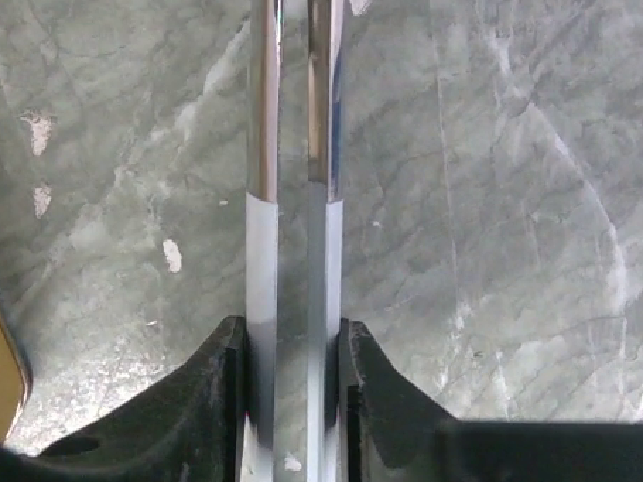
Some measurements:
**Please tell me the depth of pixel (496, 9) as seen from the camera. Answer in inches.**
5.6 inches.

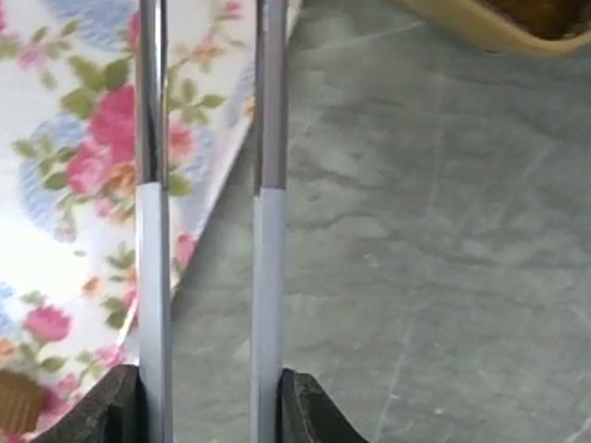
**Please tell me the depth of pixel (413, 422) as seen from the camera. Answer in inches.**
11.6 inches.

